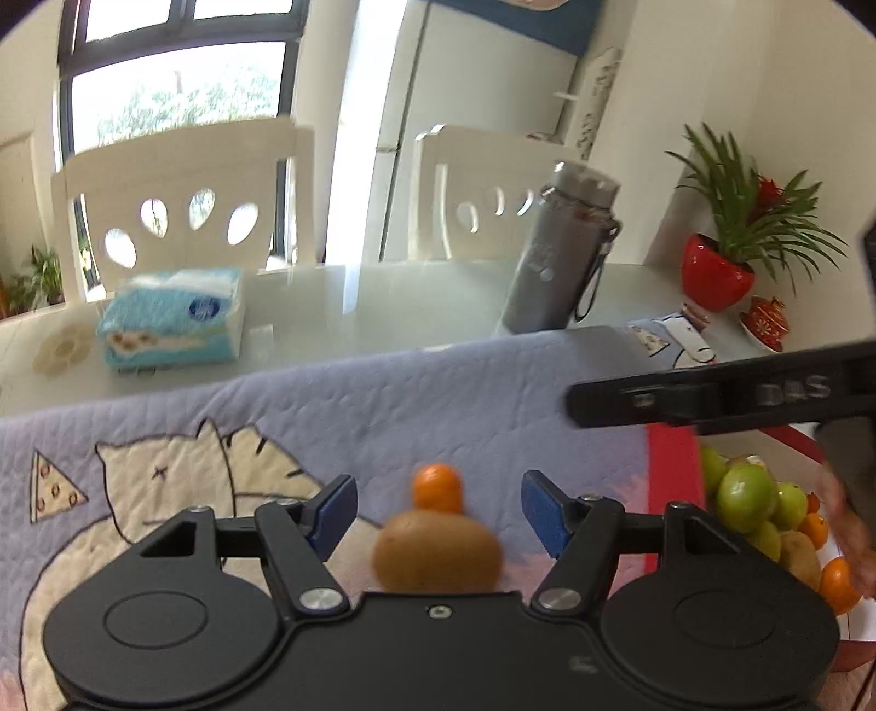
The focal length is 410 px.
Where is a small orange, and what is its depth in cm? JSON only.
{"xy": [437, 487], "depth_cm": 22.3}
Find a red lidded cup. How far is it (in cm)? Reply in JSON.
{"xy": [766, 323], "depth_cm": 56.0}
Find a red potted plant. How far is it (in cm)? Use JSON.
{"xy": [716, 269], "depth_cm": 58.5}
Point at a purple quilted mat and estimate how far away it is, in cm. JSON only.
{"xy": [384, 416], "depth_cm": 28.5}
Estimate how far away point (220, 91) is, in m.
1.118
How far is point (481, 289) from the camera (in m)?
0.495
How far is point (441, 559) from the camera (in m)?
0.176
